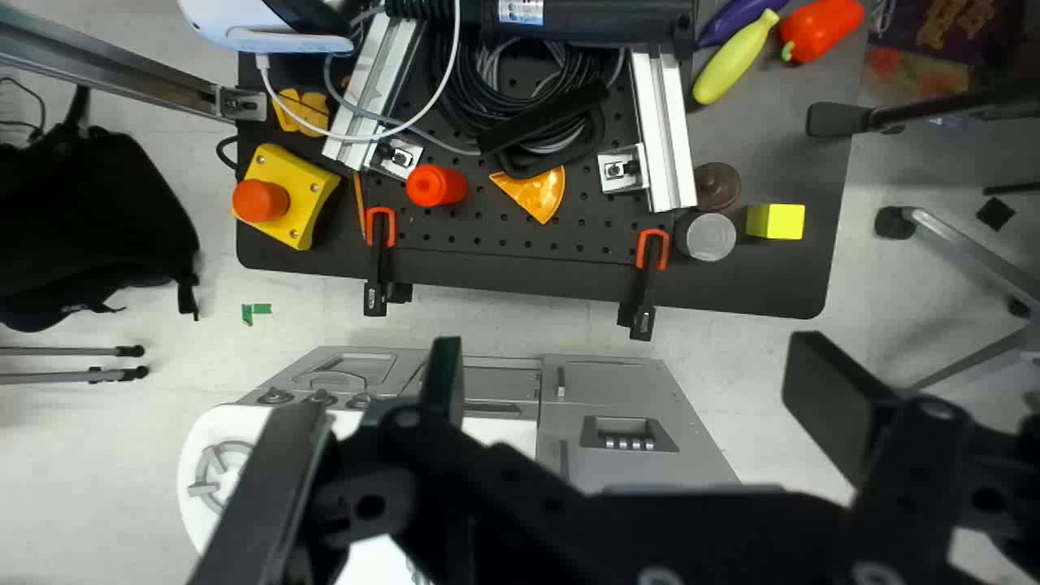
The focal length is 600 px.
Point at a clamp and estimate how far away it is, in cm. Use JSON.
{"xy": [637, 311], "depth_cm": 57.8}
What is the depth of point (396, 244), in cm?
60.5
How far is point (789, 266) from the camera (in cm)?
58.4
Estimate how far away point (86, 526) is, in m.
1.548
